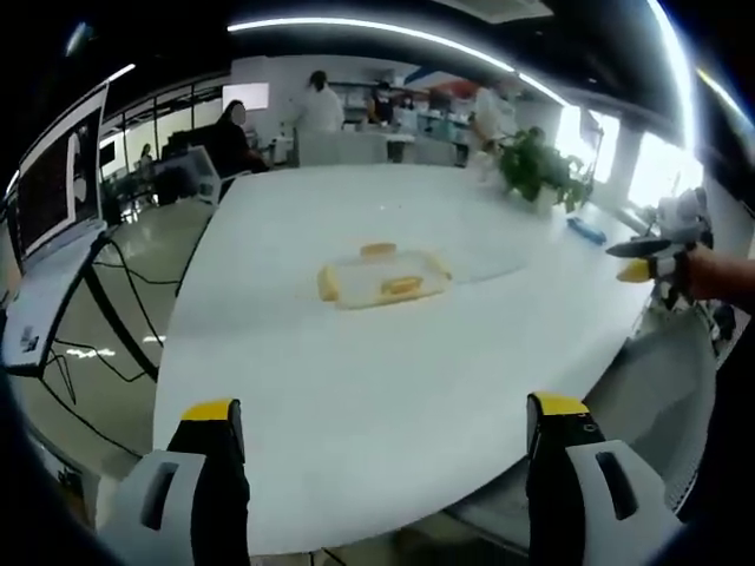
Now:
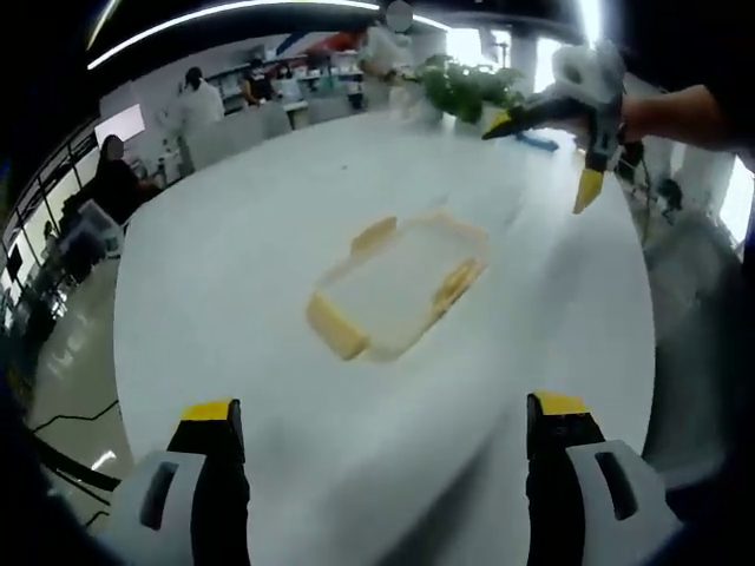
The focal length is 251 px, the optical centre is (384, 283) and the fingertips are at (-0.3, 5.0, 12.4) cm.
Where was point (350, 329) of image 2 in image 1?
[330, 286]
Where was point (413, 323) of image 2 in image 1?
[367, 298]
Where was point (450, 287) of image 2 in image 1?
[393, 287]
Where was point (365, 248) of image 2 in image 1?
[368, 255]
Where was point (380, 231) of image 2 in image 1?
[382, 249]
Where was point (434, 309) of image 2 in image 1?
[382, 296]
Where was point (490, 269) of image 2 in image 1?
[439, 296]
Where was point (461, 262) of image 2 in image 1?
[410, 276]
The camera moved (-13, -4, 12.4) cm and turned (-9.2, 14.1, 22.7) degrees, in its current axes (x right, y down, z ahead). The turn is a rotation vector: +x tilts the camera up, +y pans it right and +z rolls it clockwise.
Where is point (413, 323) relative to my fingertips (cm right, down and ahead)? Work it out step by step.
Same point in image 1: (367, 298)
Lens distortion: small
With the camera's turn undone = (367, 298) rotated by (9.2, -14.1, -22.7) degrees = (304, 276)
Disparity in x = 304 − 413 = -109 px
Pixels from centre = 304 − 384 = -80 px
Depth = (focal length × move right − pixels from centre × move ahead) / disparity = (251 × (-13) − (-80) × 12.4) / (-109) = (-3263 − (-992)) / (-109) = -2271 / (-109) = 20.8 cm
Right of the camera = (x − centre x) × depth / focal length = (413 − 384) × 20.8 / 251 = 2.4 cm
Down from the camera = (y − centre y) × depth / focal length = (323 − 283) × 20.8 / 251 = 3.3 cm
From the fingertips = (right, down, depth) − fingertips = (2.4, 3.3, 20.8) − (-0.3, 5.0, 12.4) = (2.7, -1.7, 8.4) cm
Between the fingers? no
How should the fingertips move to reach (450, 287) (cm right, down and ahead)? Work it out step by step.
Same point in image 1: (393, 287)
Lens distortion: small
With the camera's turn undone = (393, 287) rotated by (9.2, -14.1, -22.7) degrees = (324, 255)
Disparity in x = 324 − 450 = -126 px
Pixels from centre = 324 − 384 = -60 px
Depth = (focal length × move right − pixels from centre × move ahead) / disparity = (251 × (-13) − (-60) × 12.4) / (-126) = (-3263 − (-744)) / (-126) = -2519 / (-126) = 20.0 cm
Right of the camera = (x − centre x) × depth / focal length = (450 − 384) × 20.0 / 251 = 5.3 cm
Down from the camera = (y − centre y) × depth / focal length = (287 − 283) × 20.0 / 251 = 0.3 cm
From the fingertips = (right, down, depth) − fingertips = (5.3, 0.3, 20.0) − (-0.3, 5.0, 12.4) = (5.6, -4.7, 7.6) cm
Between the fingers? no
